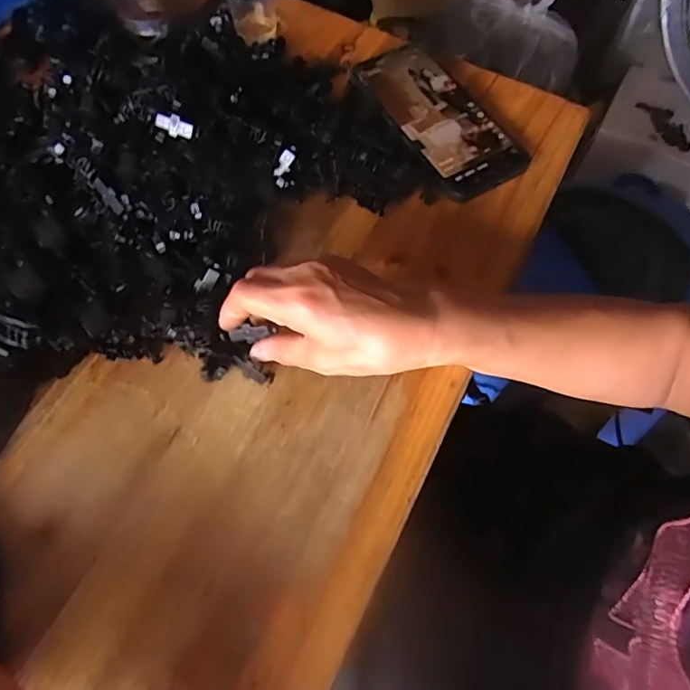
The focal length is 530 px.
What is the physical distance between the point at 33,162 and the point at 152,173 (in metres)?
0.101

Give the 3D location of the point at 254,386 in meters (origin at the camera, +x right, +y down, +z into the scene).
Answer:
(-0.056, 0.025, 0.343)

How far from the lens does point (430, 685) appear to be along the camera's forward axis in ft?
1.127

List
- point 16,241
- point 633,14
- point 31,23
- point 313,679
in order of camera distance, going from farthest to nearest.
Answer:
point 633,14
point 31,23
point 16,241
point 313,679

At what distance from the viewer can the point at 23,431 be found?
1.098 feet

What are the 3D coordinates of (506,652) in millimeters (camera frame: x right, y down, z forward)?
(103, 190, 339)

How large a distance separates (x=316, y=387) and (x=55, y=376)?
0.538 feet

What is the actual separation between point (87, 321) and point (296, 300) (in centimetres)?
15.3

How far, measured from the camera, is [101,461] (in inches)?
12.88

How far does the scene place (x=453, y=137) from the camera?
413 millimetres

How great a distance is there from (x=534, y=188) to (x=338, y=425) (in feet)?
0.808

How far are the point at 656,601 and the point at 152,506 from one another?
26.5 centimetres

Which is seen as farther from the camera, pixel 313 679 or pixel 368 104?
pixel 368 104

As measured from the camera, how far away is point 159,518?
31.3 cm

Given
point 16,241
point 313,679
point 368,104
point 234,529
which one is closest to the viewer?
point 313,679

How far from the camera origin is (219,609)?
293mm

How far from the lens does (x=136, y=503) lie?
12.47 inches

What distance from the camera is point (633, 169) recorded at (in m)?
0.753

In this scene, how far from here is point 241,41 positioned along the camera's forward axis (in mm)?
480

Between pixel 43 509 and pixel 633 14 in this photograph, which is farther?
pixel 633 14

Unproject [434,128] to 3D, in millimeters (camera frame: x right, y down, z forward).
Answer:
(75, -179, 417)

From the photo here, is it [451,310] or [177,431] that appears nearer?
[451,310]

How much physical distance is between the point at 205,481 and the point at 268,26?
16.85 inches
